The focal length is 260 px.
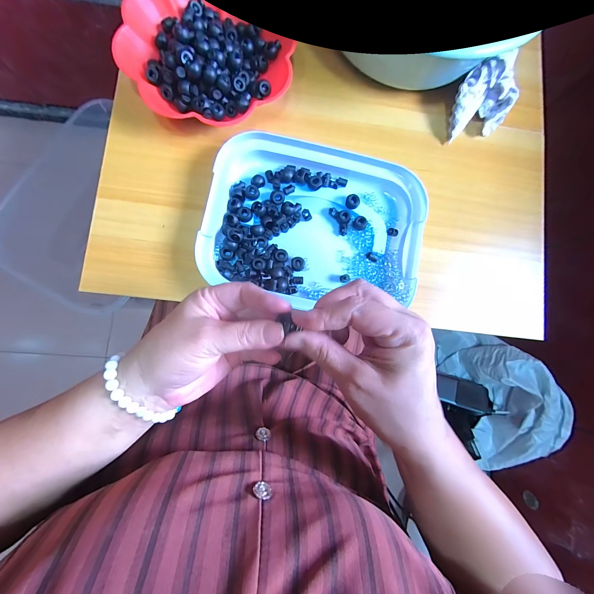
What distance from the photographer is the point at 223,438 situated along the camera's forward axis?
25.7 centimetres

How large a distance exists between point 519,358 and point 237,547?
0.578m

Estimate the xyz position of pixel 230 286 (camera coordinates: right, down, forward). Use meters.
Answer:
(-0.054, -0.009, 0.211)

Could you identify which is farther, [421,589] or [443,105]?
[443,105]

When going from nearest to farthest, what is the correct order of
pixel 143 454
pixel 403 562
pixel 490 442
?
pixel 403 562 < pixel 143 454 < pixel 490 442

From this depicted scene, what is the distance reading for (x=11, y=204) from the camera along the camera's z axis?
62.4 centimetres

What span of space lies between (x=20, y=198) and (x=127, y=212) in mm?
566

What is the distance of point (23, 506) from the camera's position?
18.7 cm

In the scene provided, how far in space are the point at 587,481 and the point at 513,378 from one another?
427mm

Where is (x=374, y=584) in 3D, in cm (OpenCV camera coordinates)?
(4.6, 17.1, 15.5)

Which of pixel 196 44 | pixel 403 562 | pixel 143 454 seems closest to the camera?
pixel 403 562

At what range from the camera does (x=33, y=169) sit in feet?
2.090

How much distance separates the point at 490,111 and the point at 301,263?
0.365 meters

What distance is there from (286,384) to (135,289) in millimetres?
230

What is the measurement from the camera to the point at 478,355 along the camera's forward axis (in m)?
0.554

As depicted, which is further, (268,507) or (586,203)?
(586,203)

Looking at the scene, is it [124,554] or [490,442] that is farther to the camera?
[490,442]

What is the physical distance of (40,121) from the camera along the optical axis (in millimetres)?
964

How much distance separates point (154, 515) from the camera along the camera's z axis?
16.2 centimetres

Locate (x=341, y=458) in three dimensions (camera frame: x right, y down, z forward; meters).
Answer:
(0.047, 0.171, 0.276)

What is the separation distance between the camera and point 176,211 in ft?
1.098

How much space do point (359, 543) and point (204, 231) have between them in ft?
1.018

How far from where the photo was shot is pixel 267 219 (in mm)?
321
